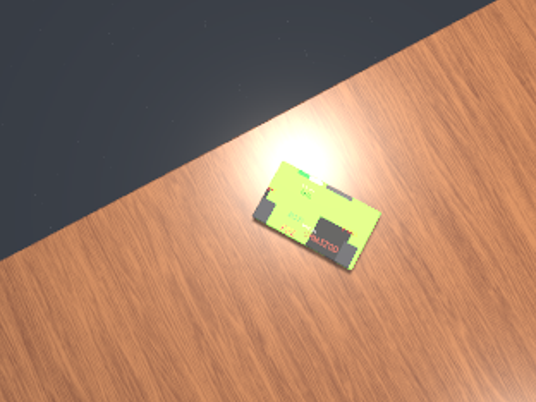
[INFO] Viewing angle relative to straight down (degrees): 6
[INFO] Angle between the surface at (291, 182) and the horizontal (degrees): 0
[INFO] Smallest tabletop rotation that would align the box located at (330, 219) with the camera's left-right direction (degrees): 29
